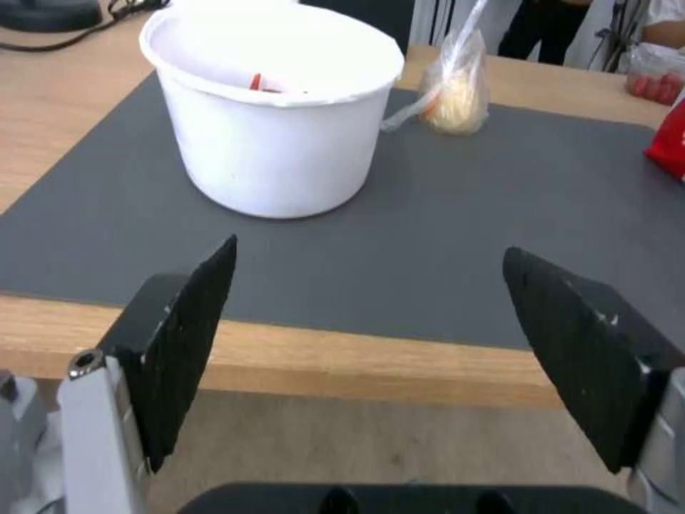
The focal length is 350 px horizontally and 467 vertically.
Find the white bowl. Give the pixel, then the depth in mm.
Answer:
[275, 107], 232 mm

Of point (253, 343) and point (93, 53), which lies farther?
point (93, 53)

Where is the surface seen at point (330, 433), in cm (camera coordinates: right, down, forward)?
(-3.0, 38.0, 101.2)

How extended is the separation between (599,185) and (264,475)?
0.892 meters

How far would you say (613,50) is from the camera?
2029mm

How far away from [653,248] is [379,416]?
83.4cm

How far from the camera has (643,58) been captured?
2.277ft

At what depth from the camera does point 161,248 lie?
0.259m

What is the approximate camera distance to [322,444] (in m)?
0.991

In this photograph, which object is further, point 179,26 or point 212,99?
point 179,26

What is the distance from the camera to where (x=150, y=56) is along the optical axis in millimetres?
245

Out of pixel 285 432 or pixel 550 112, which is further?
pixel 285 432

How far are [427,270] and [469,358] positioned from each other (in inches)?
2.64

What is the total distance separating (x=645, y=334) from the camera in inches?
3.09

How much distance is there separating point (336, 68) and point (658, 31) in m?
2.029

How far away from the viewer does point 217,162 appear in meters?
0.267

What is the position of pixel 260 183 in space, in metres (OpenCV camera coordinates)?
(-0.063, -0.046, 0.270)

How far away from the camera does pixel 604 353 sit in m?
0.081
